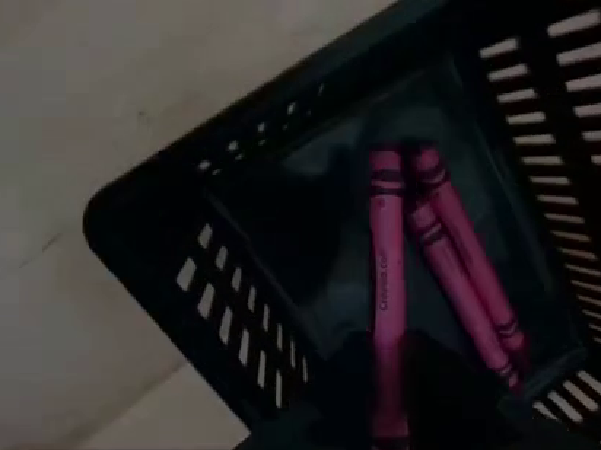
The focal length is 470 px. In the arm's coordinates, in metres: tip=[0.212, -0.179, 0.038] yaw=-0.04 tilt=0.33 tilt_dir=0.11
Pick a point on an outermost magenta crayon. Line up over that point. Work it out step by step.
Outermost magenta crayon: at (390, 277)
Where the gripper would land: (337, 287)
Error right in the image ≈ -0.001 m
Error up in the image ≈ 0.016 m
Image right, in the arm's axes = (cos(yaw), sin(yaw)) = (cos(-0.04), sin(-0.04)) = (0.999, -0.040)
Image up, in the arm's axes = (-sin(yaw), cos(yaw)) = (0.040, 0.999)
Move = error right × image right + error up × image up = -0.001 × (0.999, -0.040) + 0.016 × (0.040, 0.999) = (0.000, 0.016) m
Target = tip + move = (0.212, -0.179) + (0.000, 0.016) = (0.212, -0.163) m
Length of the move = √(0.000² + 0.016²) = 0.016 m
Already lined up (within 0.02 m)? 0.016 < 0.02, so yes
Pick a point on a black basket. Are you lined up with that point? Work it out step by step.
Black basket: at (528, 82)
Where the gripper would land: (337, 287)
Error right in the image ≈ 0.047 m
Error up in the image ≈ 0.060 m
Image right, in the arm's axes = (cos(yaw), sin(yaw)) = (cos(-0.04), sin(-0.04)) = (0.999, -0.040)
Image up, in the arm's axes = (-sin(yaw), cos(yaw)) = (0.040, 0.999)
Move = error right × image right + error up × image up = 0.047 × (0.999, -0.040) + 0.060 × (0.040, 0.999) = (0.049, 0.058) m
Target = tip + move = (0.212, -0.179) + (0.049, 0.058) = (0.261, -0.121) m
Length of the move = √(0.049² + 0.058²) = 0.076 m
Lined up (within 0.02 m)? 0.076 ≥ 0.02, so no
